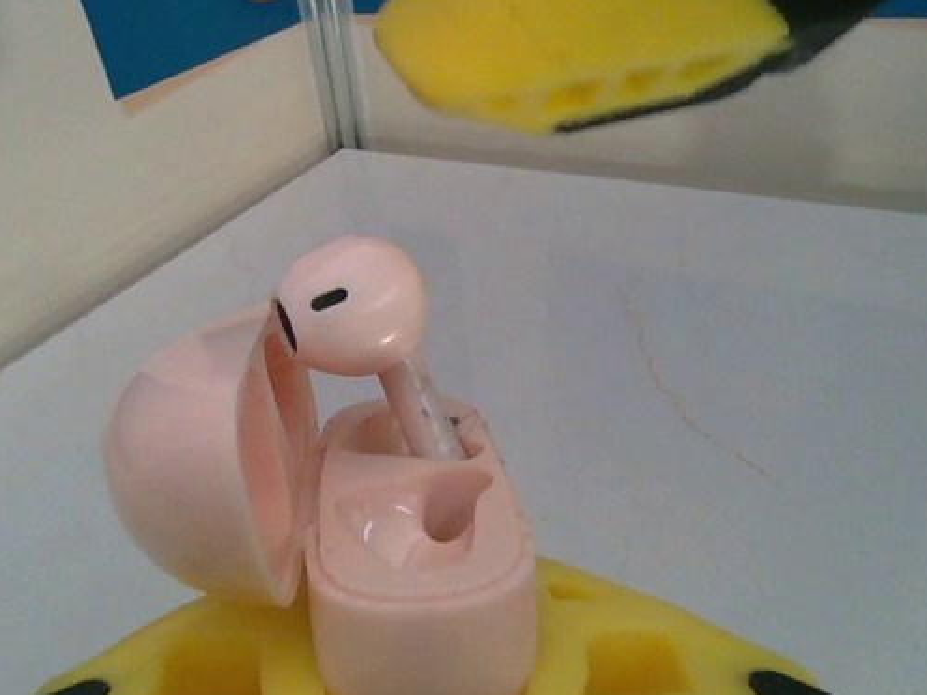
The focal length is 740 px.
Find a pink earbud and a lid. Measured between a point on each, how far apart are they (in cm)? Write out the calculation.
Pink earbud: pixel (352, 299), depth ~ 7.5 cm
Lid: pixel (212, 438), depth ~ 6.4 cm
Gap in the image plane ~ 1.7 cm
Depth gap = 7.5 - 6.4 = 1.1 cm
Straight-line distance = sqrt(gap in the image plane**2 + depth gap**2) = sqrt(1.7**2 + 1.1**2) = 2.0 cm
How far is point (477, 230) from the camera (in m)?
0.608
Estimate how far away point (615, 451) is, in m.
0.385
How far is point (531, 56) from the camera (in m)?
0.101
